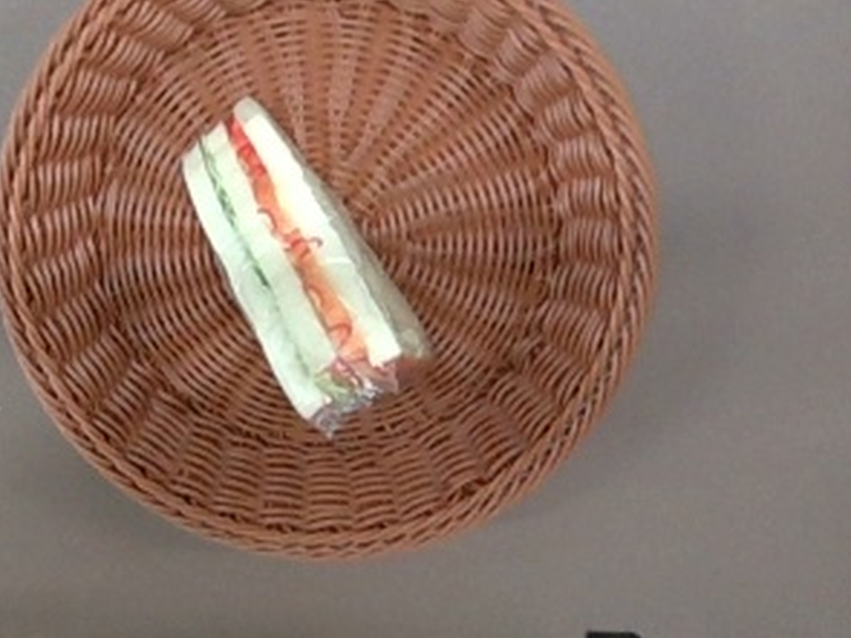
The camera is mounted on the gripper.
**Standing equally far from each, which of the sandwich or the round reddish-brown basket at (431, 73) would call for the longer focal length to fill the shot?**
The sandwich

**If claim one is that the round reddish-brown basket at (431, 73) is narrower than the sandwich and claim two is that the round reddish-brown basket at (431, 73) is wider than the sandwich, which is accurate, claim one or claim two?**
Claim two

